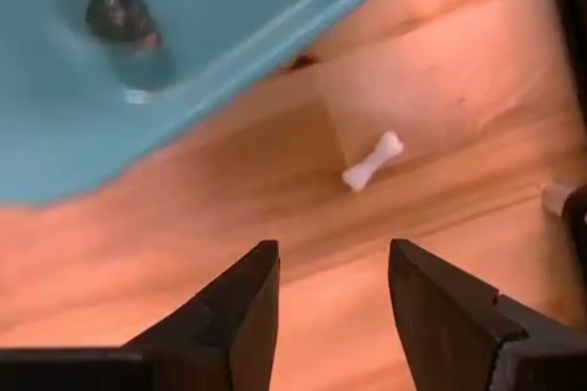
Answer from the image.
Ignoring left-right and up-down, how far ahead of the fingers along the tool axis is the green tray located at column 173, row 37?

68 mm

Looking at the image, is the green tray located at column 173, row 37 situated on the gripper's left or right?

left

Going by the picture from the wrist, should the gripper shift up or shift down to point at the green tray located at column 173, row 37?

up

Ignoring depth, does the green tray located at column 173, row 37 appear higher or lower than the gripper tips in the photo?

higher

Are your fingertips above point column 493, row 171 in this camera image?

no

